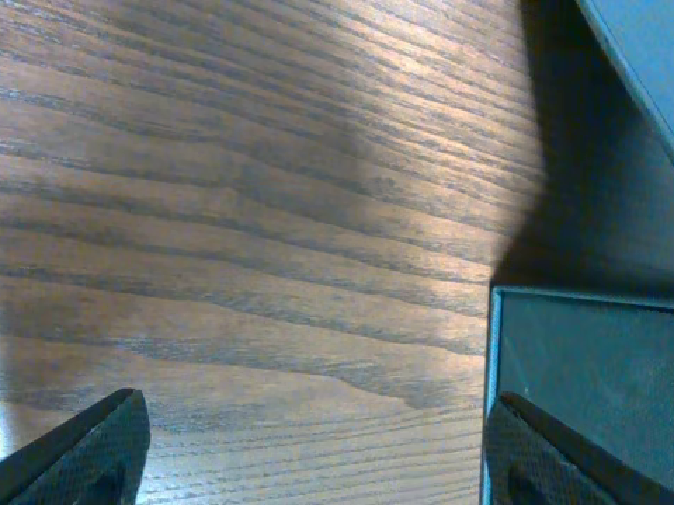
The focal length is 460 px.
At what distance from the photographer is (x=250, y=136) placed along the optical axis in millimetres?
134

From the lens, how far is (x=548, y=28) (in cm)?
19.8

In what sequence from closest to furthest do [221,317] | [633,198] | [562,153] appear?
[221,317] < [562,153] < [633,198]

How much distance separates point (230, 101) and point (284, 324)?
68 millimetres

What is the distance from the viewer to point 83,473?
0.069m

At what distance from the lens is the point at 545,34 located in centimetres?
19.7

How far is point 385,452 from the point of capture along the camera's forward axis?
0.161 m

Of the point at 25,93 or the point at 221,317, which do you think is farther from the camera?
the point at 221,317

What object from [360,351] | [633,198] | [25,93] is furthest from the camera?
[633,198]

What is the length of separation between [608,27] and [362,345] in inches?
5.12

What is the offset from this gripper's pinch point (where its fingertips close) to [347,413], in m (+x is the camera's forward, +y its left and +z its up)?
(0.058, -0.009, -0.020)

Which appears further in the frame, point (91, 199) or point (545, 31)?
point (545, 31)

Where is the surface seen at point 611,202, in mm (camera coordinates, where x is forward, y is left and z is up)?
(224, -131, 24)

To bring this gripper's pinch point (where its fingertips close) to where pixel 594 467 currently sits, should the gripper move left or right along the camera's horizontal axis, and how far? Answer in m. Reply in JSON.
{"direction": "right", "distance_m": 0.042}

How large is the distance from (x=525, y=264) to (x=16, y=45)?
7.39 inches

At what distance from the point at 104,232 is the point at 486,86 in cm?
14.8

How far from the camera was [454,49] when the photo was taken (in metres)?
0.172

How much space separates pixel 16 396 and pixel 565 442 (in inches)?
4.66

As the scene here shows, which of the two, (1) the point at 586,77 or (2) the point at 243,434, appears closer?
(2) the point at 243,434

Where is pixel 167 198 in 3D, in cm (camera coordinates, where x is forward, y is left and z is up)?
(12.2, 4.6, 1.5)

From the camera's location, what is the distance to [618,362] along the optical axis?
0.478 ft

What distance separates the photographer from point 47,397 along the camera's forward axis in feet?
0.358

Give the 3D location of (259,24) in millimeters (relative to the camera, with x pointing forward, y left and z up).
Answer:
(134, 23, 68)

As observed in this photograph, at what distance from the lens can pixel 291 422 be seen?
0.468 ft

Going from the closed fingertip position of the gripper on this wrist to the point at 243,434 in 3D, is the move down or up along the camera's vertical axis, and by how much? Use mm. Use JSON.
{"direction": "down", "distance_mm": 21}

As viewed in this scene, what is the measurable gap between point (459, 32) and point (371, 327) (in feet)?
0.377

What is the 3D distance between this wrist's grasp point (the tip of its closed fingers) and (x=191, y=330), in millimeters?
49
